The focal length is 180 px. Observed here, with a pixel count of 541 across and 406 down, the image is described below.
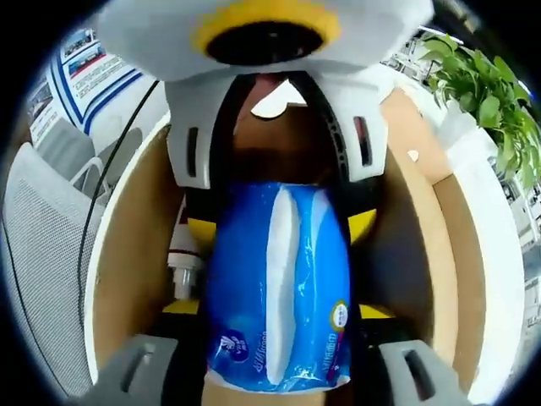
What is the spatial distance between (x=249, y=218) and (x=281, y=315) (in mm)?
53

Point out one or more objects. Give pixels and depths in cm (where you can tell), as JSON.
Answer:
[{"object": "green plant", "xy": [482, 93]}, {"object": "white mesh chair", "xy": [42, 245]}, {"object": "box", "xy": [127, 254], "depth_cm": 7.4}]

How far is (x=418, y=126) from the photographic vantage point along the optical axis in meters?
0.104

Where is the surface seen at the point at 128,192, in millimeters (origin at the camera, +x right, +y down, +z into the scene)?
(-87, -15, 75)

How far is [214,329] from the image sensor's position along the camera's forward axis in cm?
7.4

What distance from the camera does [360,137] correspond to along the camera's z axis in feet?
0.250

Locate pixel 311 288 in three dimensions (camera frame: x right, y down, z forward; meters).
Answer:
(0.016, 0.033, 0.080)

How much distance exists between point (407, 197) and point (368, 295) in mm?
70

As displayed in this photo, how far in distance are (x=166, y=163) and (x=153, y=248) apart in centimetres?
6.2

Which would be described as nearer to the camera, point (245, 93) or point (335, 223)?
point (245, 93)

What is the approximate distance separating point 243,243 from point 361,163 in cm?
7.4

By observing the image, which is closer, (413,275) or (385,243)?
(413,275)

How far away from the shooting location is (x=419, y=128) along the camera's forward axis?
105mm

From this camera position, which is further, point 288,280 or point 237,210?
point 237,210

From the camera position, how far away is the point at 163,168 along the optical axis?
0.354 feet

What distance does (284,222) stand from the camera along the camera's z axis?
0.307ft

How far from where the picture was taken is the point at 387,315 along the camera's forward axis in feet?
0.244

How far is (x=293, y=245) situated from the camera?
0.291 feet
